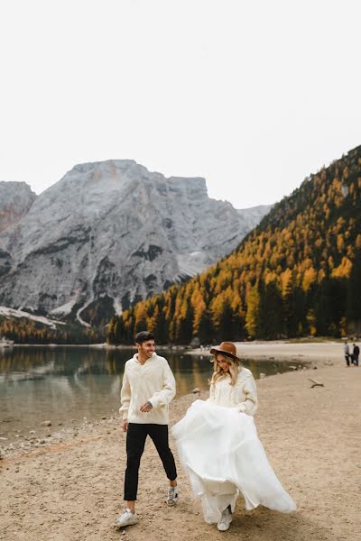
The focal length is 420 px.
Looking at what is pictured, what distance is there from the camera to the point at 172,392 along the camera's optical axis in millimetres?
7109

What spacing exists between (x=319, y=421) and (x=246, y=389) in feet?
32.7

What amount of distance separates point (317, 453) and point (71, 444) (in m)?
8.11

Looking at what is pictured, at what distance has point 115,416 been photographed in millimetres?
22531

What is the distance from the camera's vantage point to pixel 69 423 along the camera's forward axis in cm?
2064

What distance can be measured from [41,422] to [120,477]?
41.7 feet

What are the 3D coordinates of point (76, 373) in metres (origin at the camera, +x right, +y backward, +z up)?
(-12.95, -51.66, -12.84)

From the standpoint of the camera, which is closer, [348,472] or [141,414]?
[141,414]

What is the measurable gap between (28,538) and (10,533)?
0.44 metres

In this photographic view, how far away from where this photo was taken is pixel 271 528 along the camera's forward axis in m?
6.44

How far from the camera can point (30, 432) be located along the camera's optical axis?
18625 mm

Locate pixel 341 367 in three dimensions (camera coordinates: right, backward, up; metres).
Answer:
(15.16, -39.12, -9.13)

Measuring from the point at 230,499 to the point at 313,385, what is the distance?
21.3 m

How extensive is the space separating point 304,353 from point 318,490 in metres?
58.4

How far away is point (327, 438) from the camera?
12.5 m

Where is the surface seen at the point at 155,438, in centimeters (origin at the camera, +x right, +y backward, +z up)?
(-43, -718, -291)

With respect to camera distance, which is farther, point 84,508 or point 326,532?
point 84,508

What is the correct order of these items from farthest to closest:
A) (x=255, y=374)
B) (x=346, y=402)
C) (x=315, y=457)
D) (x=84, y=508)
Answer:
(x=255, y=374), (x=346, y=402), (x=315, y=457), (x=84, y=508)

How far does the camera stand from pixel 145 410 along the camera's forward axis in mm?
6734

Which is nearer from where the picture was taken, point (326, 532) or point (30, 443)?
point (326, 532)

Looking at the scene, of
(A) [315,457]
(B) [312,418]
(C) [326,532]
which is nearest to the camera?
(C) [326,532]

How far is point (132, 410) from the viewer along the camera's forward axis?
7121mm

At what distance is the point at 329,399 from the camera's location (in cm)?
2019
